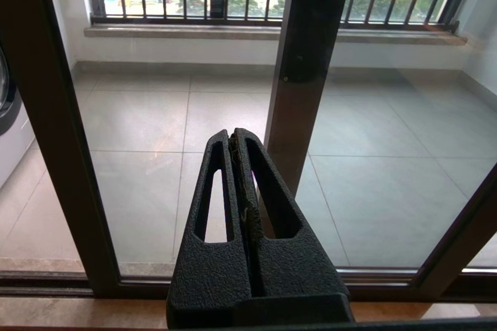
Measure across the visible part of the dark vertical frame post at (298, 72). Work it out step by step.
Actual size ≈ 9.1 cm
Edges: (275, 67), (325, 79)
Size in the image = √((325 − 275)² + (79 − 67)²) = 51 px
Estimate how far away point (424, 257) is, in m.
0.929
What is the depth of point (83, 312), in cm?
94.7
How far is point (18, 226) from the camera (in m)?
1.221
